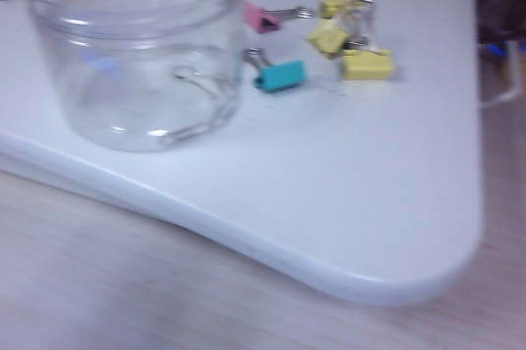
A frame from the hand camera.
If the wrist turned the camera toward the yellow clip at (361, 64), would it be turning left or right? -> right
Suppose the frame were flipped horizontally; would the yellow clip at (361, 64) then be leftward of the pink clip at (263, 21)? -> yes
